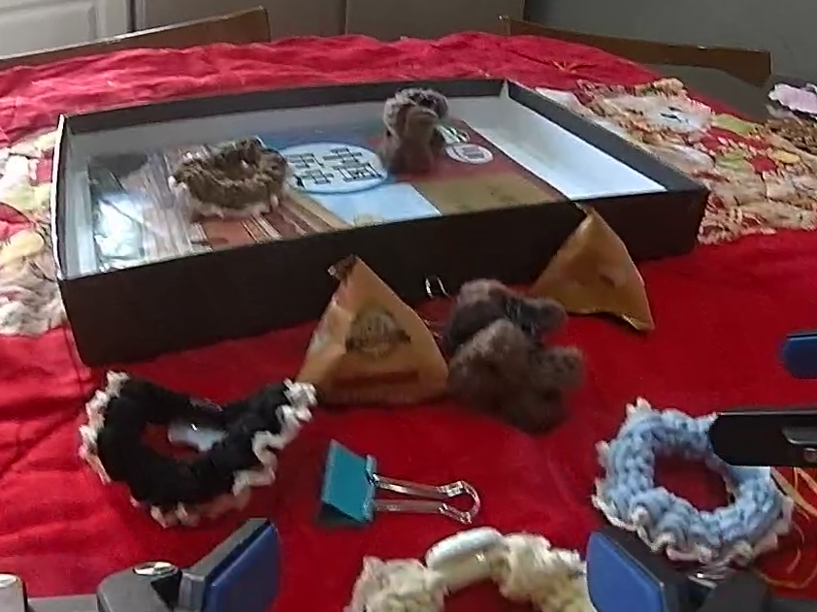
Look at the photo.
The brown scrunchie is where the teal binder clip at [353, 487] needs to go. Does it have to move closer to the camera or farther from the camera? farther
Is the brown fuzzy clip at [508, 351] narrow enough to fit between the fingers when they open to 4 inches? yes
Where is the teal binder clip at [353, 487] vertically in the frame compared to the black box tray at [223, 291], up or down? down
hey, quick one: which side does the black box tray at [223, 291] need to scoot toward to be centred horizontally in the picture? right
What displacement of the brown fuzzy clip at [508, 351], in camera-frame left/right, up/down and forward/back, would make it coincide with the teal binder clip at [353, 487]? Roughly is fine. 2 inches to the left, then 2 inches down, then 1 inch back
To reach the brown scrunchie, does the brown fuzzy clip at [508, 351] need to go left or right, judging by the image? left
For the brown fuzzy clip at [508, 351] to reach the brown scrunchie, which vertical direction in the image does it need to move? up
